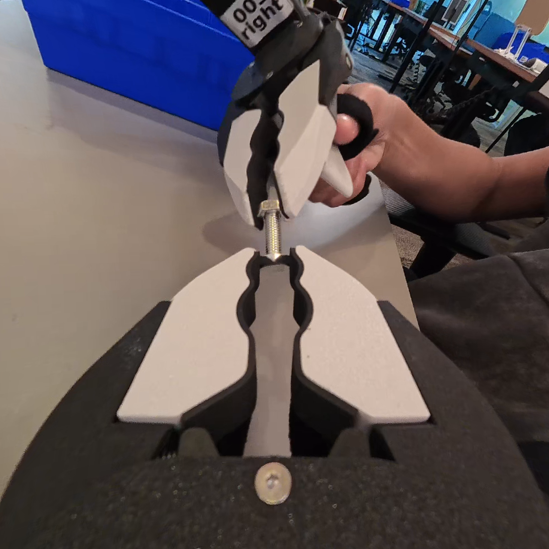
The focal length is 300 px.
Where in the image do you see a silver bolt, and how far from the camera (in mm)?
(273, 236), 137 mm

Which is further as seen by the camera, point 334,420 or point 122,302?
point 122,302

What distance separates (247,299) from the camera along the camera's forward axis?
98 mm

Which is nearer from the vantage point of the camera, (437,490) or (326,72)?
(437,490)

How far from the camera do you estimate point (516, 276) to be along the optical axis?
0.261 m

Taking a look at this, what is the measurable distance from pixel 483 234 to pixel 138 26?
0.538m

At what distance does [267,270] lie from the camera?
254 millimetres

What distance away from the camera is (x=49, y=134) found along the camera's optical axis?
278mm

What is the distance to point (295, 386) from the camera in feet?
0.243

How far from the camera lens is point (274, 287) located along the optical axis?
0.244m

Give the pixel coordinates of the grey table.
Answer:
(35, 225)

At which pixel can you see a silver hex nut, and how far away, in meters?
[268, 206], 0.139 meters

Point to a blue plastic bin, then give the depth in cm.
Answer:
(120, 15), 29.5 cm

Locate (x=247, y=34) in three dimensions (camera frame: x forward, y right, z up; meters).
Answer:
(0.203, -0.018, 0.162)

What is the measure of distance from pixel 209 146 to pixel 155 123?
0.213ft

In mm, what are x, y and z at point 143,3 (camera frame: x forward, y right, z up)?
(284, -123, 255)

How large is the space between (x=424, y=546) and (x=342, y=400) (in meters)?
0.026

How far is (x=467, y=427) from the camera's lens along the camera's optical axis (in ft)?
0.199

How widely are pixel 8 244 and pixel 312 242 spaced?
0.232 meters

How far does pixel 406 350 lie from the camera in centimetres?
7.7

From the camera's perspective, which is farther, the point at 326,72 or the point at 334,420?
the point at 326,72
